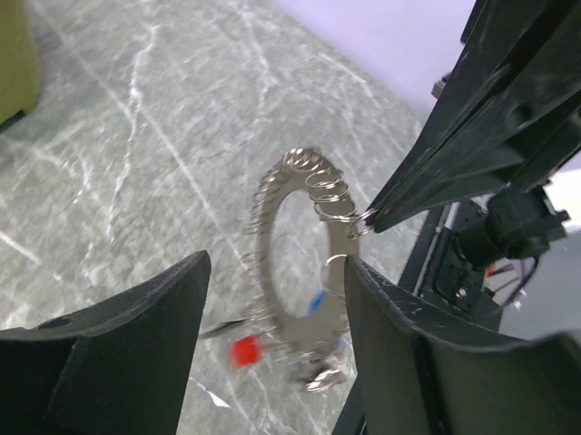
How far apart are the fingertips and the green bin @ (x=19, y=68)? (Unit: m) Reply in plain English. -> Straight-line range from the fingertips to the green bin: 0.372 m.
